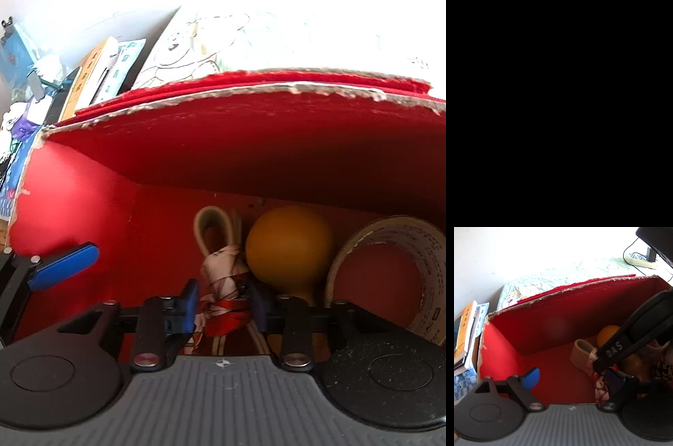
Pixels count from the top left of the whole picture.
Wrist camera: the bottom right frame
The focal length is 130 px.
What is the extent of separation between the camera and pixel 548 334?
0.704 feet

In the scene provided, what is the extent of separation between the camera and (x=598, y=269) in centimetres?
43.1

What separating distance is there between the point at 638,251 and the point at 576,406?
71.5 cm

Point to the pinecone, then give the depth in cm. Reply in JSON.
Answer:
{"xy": [665, 370], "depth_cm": 15.4}

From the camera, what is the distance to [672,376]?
145 millimetres

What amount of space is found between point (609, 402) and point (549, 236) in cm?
55.6

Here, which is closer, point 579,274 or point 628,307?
point 628,307

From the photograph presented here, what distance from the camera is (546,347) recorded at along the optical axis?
242 mm

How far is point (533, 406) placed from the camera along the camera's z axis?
0.199ft

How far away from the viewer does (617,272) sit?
406mm

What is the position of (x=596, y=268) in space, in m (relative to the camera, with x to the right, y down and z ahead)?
(0.127, -0.273, 0.437)

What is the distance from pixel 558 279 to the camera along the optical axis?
1.355ft

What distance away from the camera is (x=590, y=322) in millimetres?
206

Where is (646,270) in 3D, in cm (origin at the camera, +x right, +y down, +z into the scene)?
(35.2, -29.0, 39.8)

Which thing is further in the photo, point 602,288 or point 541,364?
point 541,364

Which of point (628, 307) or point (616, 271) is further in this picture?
point (616, 271)

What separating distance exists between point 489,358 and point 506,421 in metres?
0.127

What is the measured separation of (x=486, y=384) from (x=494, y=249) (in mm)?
530
